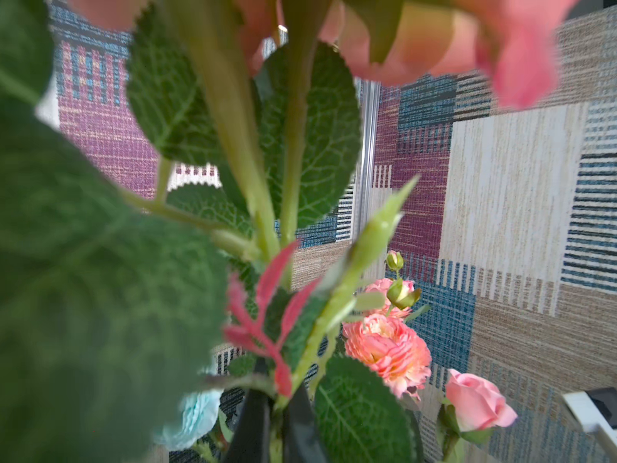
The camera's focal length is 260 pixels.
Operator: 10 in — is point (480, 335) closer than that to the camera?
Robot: No
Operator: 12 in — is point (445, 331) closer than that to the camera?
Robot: No
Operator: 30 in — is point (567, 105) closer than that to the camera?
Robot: Yes
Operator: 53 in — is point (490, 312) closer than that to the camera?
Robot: Yes
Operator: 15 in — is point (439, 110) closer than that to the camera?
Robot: No
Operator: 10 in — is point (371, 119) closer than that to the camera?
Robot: No
